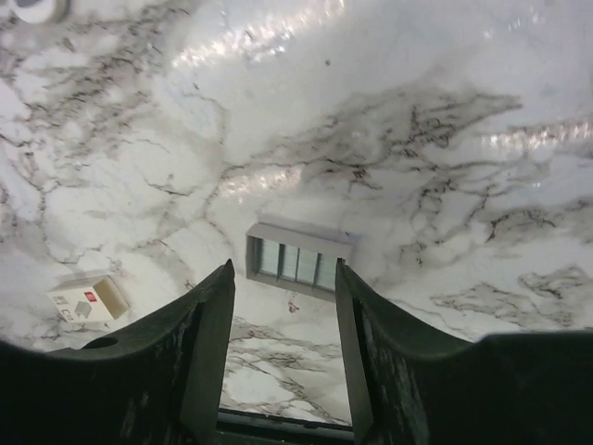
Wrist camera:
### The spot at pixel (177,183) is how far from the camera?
7.9 in

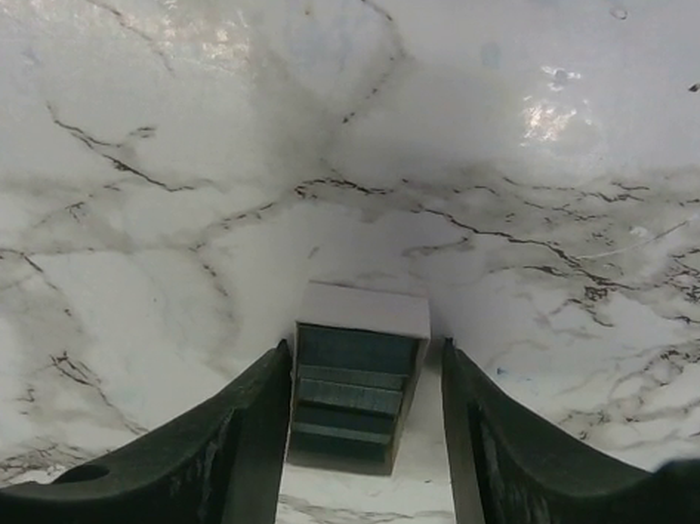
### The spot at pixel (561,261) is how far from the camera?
5.0 in

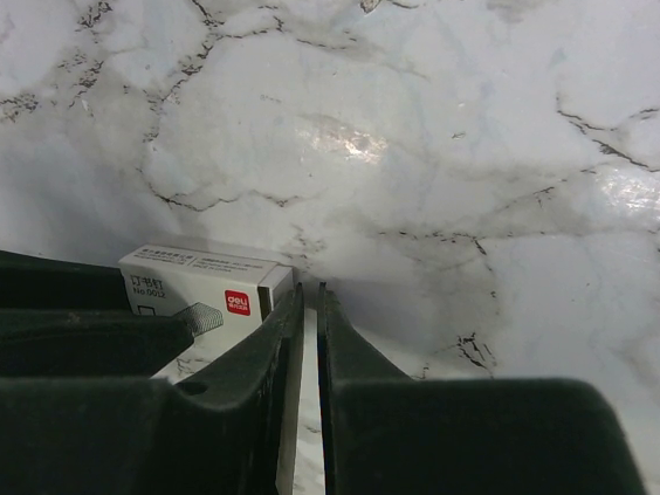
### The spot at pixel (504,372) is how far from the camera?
5.5 in

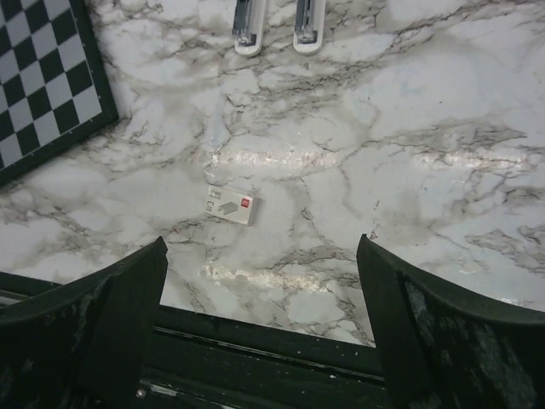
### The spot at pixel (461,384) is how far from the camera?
2.7 in

